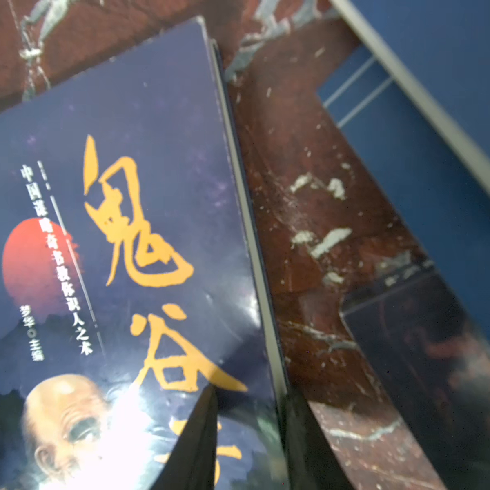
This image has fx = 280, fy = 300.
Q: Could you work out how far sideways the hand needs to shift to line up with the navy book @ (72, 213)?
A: 58 mm to the left
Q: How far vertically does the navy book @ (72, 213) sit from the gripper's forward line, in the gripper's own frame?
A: 56 mm up
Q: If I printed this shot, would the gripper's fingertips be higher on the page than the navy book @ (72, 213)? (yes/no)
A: no
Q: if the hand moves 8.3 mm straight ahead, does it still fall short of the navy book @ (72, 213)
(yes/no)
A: yes
